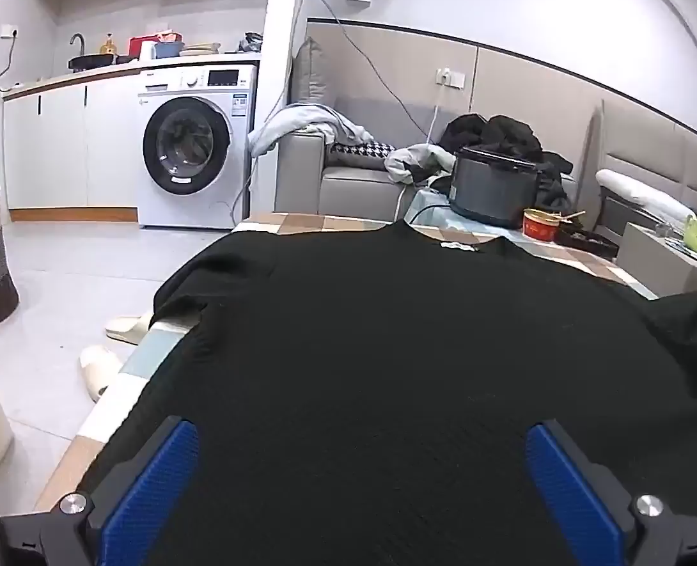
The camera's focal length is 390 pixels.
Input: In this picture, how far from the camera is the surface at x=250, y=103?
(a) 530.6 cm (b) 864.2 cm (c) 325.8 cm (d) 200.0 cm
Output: d
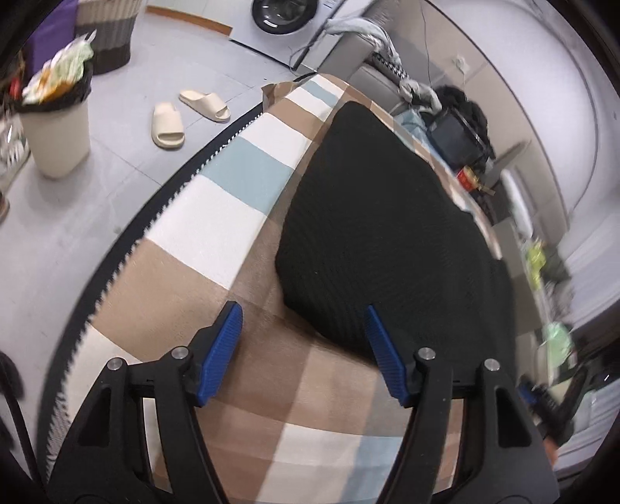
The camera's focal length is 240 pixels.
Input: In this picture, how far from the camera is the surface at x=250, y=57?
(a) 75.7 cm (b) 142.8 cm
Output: b
